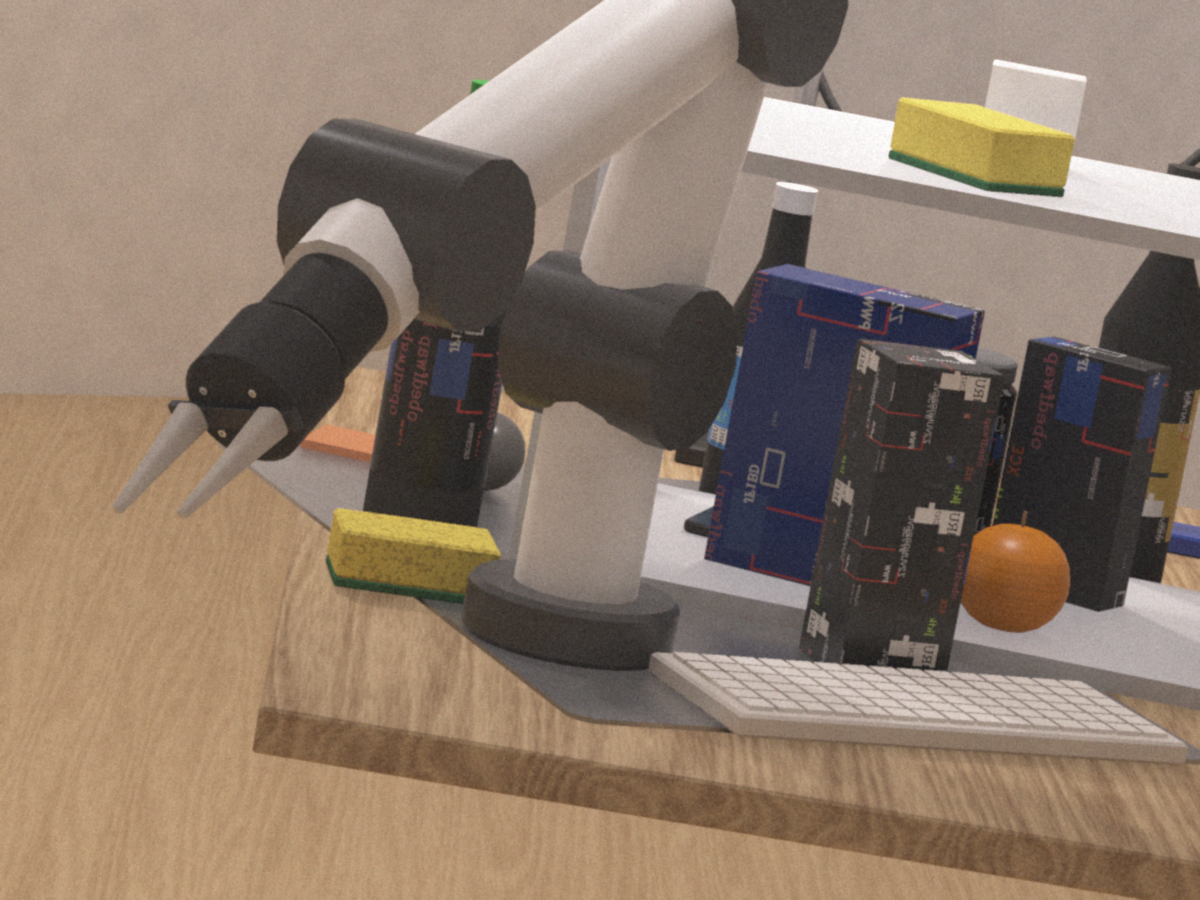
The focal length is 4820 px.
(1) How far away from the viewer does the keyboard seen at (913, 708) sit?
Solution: 285 cm
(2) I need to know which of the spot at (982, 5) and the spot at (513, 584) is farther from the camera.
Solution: the spot at (982, 5)
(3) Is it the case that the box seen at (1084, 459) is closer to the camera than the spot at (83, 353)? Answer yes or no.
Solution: yes
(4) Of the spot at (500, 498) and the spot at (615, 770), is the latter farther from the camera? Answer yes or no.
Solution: no
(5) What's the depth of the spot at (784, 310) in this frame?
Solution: 313 cm
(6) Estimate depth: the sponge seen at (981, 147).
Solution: 305 cm
